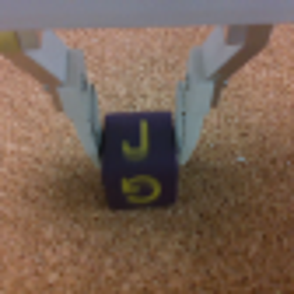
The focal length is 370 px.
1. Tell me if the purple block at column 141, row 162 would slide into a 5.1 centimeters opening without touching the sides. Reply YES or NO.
YES
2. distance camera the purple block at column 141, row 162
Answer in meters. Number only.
0.164
